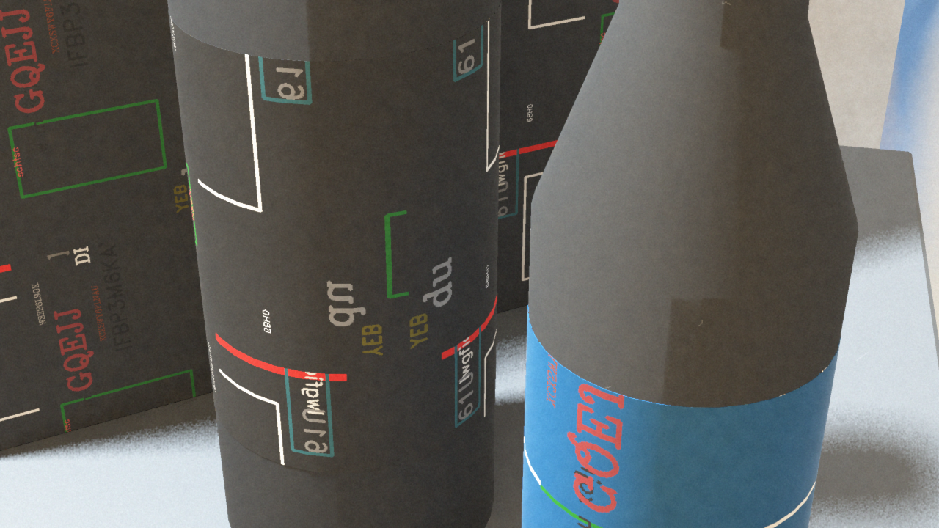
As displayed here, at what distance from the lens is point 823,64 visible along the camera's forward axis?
30.91 inches

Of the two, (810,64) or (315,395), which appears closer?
(810,64)

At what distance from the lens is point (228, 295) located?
0.33 metres

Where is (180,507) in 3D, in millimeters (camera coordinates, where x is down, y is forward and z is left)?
(69, 393, 82)

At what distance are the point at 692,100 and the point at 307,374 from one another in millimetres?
138

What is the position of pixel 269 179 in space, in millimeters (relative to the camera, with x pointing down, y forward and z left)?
(-19, 303, 44)

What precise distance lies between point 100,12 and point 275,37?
99mm

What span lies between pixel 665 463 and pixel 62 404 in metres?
0.23

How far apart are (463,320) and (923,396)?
17.9cm

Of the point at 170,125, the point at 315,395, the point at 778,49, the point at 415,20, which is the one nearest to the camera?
the point at 778,49

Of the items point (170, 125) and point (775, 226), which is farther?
point (170, 125)

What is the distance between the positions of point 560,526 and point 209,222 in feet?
0.36

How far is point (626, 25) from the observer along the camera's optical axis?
0.763 ft

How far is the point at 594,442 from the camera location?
0.26 metres

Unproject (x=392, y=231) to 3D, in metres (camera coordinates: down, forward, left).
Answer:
(-0.007, 0.310, 0.017)

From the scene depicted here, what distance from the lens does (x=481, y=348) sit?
1.147ft

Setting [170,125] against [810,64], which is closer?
[810,64]

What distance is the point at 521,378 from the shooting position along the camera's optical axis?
445 mm

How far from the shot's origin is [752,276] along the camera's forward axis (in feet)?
0.76

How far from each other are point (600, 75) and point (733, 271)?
41 mm

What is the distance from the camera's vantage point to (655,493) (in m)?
0.26

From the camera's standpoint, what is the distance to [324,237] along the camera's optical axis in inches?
12.14

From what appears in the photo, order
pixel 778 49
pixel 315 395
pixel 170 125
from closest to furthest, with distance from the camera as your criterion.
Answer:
1. pixel 778 49
2. pixel 315 395
3. pixel 170 125
